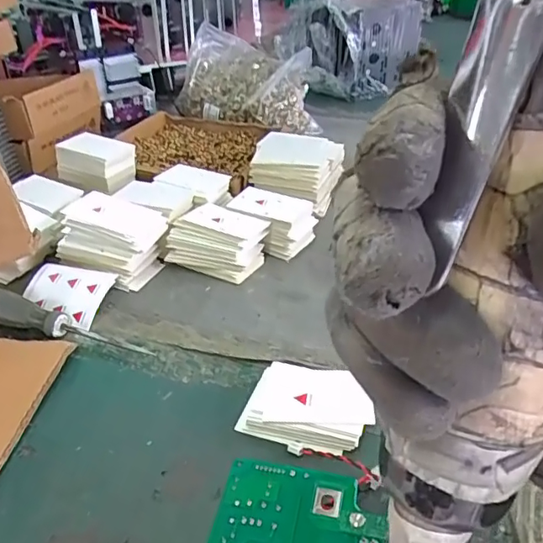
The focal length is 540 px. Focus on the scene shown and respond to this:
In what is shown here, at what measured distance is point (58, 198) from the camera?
0.616 metres

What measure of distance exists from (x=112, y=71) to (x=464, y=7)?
1021mm

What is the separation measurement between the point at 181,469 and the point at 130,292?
0.722ft

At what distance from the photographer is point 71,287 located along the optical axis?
0.522 m

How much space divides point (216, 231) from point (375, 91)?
596 mm

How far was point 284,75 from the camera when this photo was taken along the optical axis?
83.3 centimetres

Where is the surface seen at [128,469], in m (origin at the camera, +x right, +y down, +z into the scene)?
(-0.102, 0.141, 0.384)

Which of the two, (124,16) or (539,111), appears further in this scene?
(124,16)

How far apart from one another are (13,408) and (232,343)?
0.598 feet

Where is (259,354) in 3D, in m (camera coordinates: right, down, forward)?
(-0.011, 0.072, 0.468)

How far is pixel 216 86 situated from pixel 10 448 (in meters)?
0.647

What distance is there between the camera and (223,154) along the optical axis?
74.1 cm

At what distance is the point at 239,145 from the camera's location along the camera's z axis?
767 millimetres

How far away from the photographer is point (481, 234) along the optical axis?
11.7 cm

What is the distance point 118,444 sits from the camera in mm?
401

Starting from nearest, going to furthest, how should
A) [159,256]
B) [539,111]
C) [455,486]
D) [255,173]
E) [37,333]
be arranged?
[539,111] → [455,486] → [37,333] → [159,256] → [255,173]

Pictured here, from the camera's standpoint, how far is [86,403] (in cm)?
43.2

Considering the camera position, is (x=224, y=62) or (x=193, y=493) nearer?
(x=193, y=493)

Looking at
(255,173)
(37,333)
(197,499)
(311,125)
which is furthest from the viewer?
(311,125)

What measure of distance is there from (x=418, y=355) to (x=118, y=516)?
309 millimetres

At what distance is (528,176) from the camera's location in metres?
0.110

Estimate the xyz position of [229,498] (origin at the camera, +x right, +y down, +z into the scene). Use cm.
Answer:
(-2.3, 12.3, 29.3)

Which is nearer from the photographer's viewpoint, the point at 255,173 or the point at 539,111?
the point at 539,111
